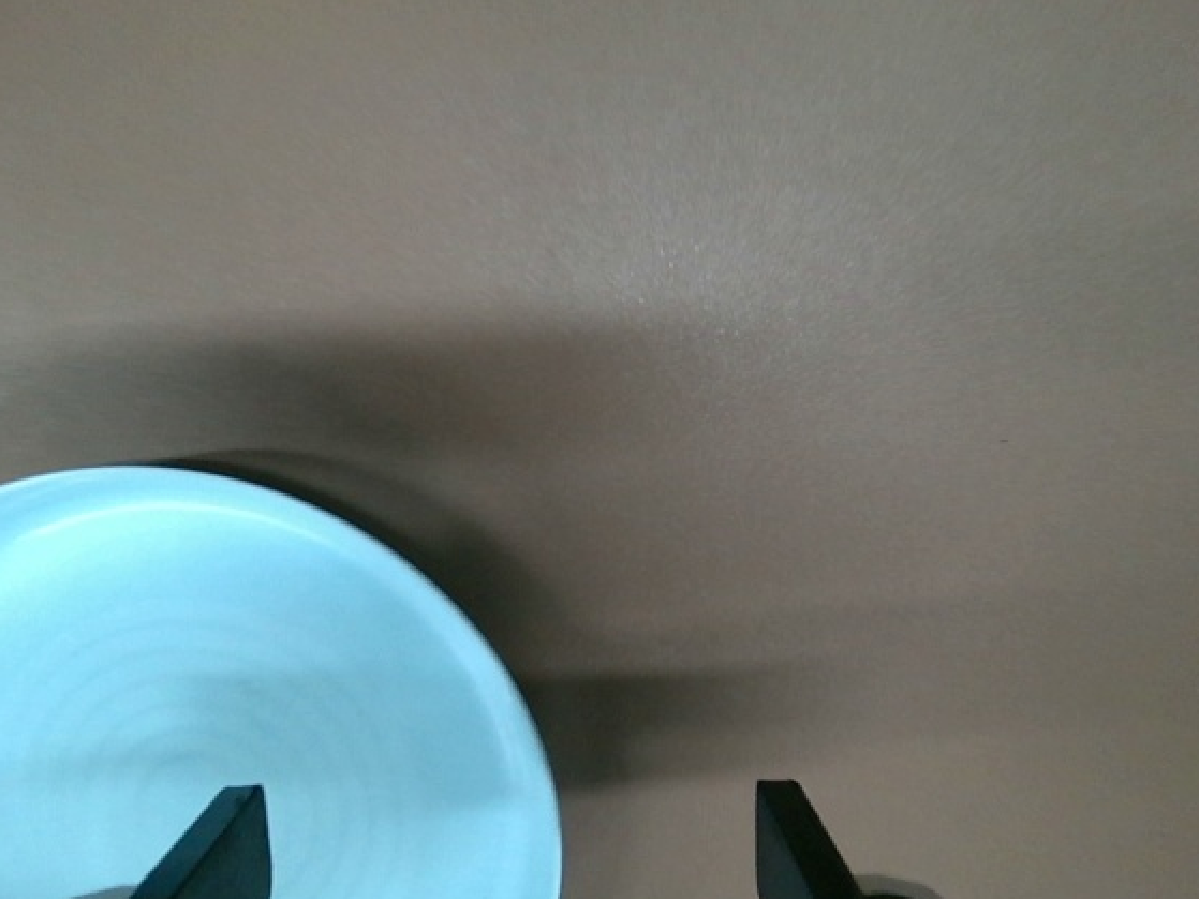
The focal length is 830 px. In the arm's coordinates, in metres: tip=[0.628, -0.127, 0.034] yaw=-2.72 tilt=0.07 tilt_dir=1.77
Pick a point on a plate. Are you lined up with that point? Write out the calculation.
Plate: pixel (112, 644)
Going straight down, the gripper lands at: (522, 726)
Error right in the image ~ -0.100 m
Error up in the image ~ 0.017 m
Image right, in the arm's axes = (cos(yaw), sin(yaw)) = (cos(-2.72), sin(-2.72)) = (-0.912, -0.409)
Image up, in the arm's axes = (-sin(yaw), cos(yaw)) = (0.409, -0.912)
Move = error right * image right + error up * image up = -0.100 * (-0.912, -0.409) + 0.017 * (0.409, -0.912) = (0.098, 0.025) m
Goal = tip + move = (0.628, -0.127) + (0.098, 0.025) = (0.726, -0.102) m
Distance to move = sqrt(0.098**2 + 0.025**2) = 0.101 m
Lined up (within 0.02 m)? 0.101 >= 0.02, so no
